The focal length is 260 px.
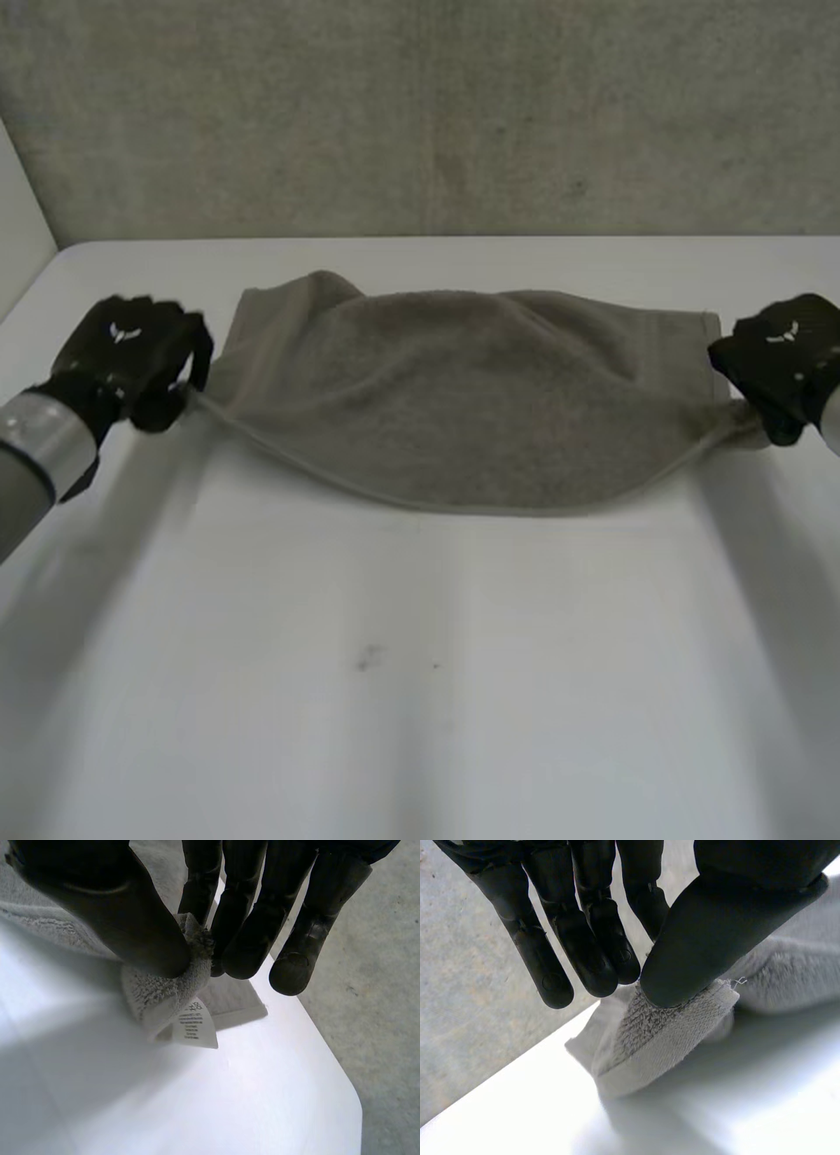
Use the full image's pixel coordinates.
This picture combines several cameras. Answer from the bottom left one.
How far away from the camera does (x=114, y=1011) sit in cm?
22.7

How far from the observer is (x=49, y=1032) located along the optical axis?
7.11 inches

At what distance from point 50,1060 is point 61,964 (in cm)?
8.2

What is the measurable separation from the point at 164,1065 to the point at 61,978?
115mm

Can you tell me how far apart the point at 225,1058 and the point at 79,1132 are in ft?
0.56

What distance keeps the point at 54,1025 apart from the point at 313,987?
1.749ft

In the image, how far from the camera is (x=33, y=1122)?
0.494ft

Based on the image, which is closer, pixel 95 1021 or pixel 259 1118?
pixel 95 1021

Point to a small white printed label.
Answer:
(194, 1027)

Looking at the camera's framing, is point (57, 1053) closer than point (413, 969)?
Yes

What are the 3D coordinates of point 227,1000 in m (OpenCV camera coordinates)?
(0.028, 0.008, 0.365)

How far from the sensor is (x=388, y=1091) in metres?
0.55

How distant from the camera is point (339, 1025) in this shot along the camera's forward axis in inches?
22.66

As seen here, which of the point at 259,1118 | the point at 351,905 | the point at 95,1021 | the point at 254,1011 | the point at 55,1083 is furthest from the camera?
the point at 351,905

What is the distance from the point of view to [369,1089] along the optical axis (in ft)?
1.87

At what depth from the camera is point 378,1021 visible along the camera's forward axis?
53.2cm

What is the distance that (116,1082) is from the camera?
0.649ft

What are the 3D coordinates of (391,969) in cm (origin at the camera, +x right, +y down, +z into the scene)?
(36.0, -5.0, 50.0)
